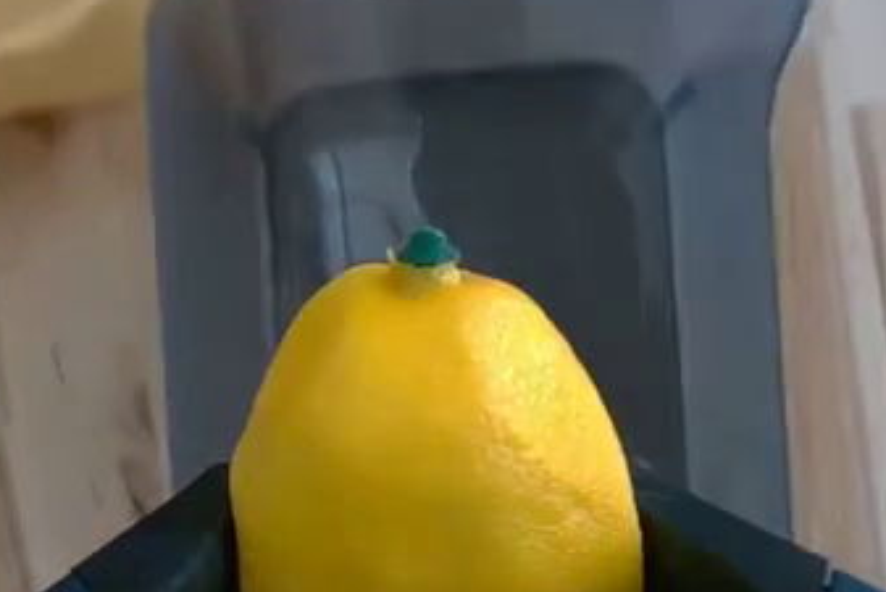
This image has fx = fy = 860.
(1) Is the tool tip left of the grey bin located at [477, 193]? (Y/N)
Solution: Y
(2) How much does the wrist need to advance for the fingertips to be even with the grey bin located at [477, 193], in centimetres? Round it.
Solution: ~16 cm
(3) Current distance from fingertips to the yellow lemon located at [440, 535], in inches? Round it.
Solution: ~1 in
